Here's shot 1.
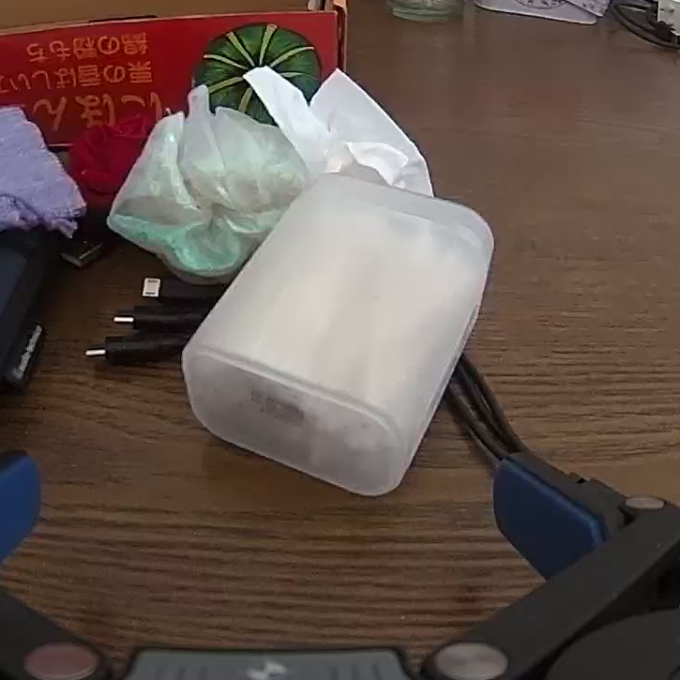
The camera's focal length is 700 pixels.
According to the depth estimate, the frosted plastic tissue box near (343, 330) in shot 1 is 6.9 inches from the camera.
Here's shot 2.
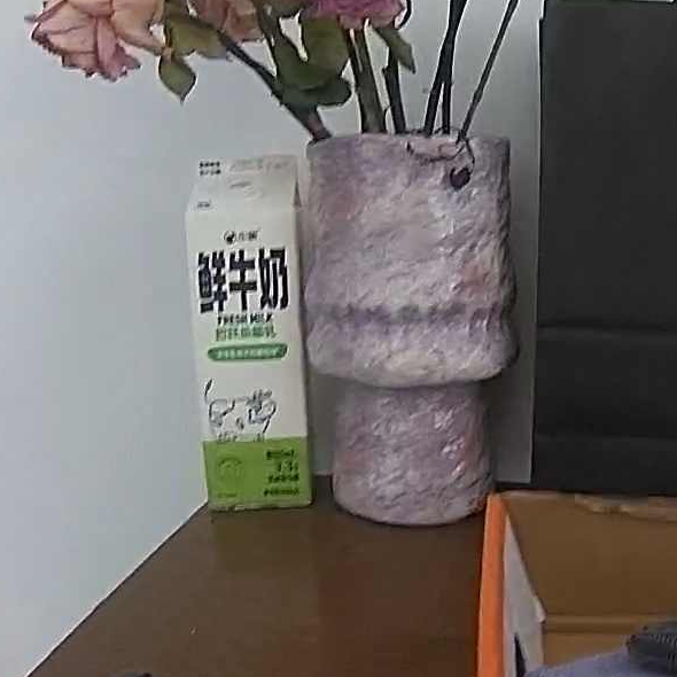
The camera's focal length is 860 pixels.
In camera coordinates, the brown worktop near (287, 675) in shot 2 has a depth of 15.0 inches.
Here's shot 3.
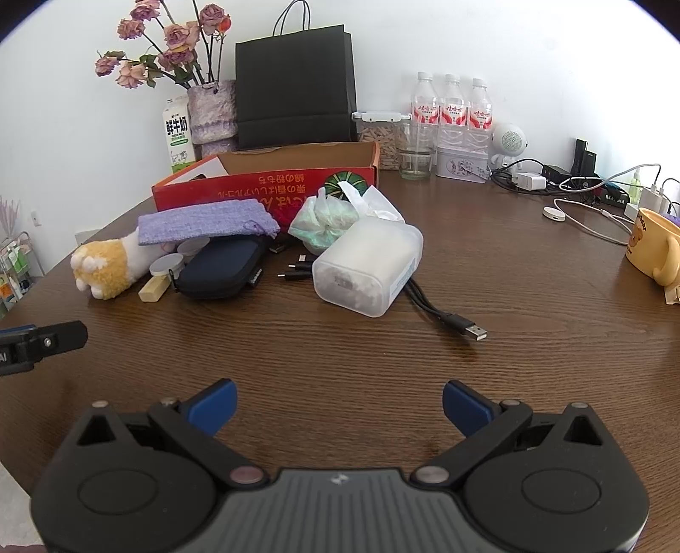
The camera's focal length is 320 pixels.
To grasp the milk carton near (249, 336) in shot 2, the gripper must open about 2.8 inches.
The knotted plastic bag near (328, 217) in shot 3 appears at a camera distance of 10.9 inches.
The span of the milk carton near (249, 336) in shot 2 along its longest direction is 9.2 inches.
